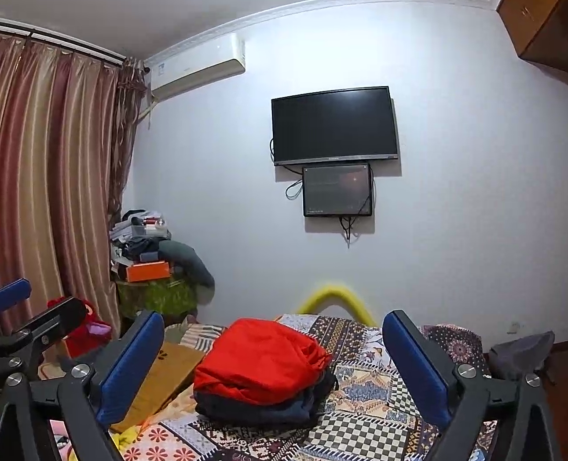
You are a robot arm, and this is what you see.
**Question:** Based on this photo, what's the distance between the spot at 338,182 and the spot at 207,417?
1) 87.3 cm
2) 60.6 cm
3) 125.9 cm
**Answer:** 3

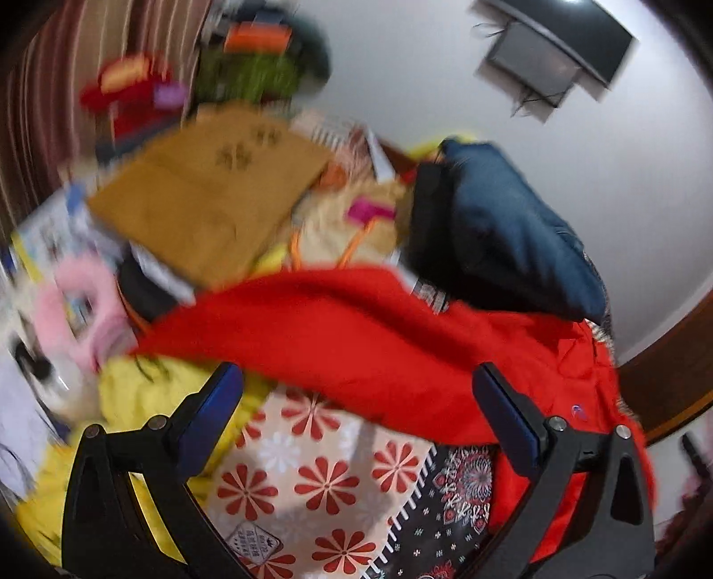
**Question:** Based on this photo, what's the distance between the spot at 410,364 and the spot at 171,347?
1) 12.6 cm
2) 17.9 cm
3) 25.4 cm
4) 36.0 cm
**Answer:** 2

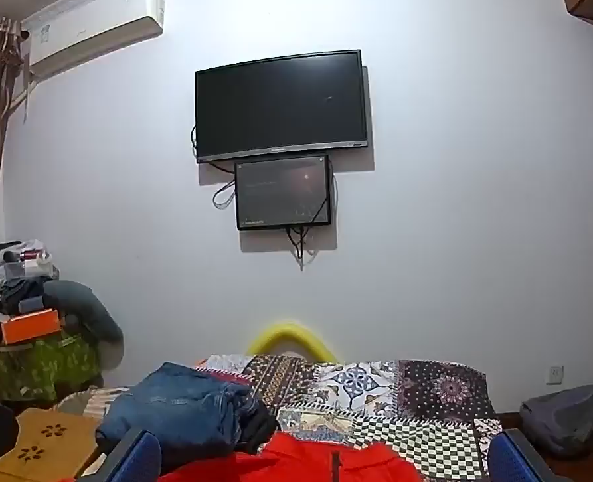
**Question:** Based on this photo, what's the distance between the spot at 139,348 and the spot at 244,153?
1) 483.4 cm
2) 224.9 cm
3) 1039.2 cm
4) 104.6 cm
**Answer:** 4

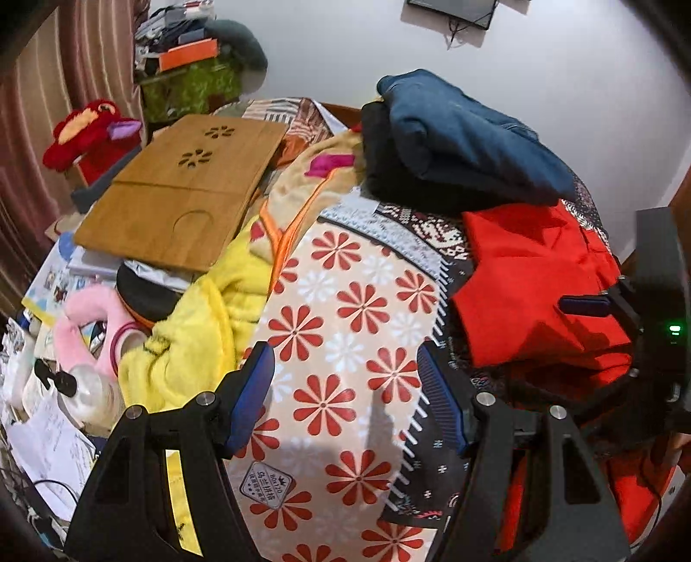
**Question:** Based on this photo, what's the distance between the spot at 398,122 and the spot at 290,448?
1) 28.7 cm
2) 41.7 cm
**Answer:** 1

